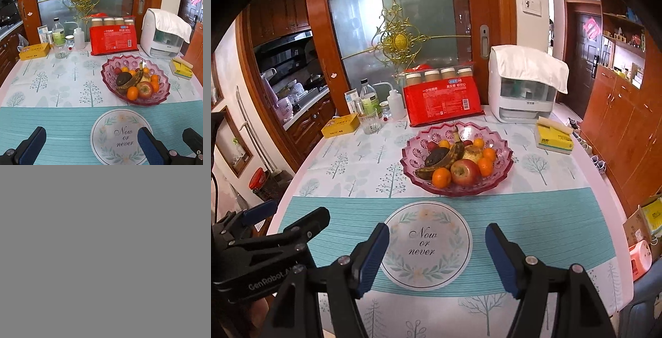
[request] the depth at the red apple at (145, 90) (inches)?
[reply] about 14.9 inches
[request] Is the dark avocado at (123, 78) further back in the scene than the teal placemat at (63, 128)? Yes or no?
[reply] yes
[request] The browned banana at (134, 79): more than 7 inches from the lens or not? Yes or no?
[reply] yes
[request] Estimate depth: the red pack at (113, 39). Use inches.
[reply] about 23.4 inches
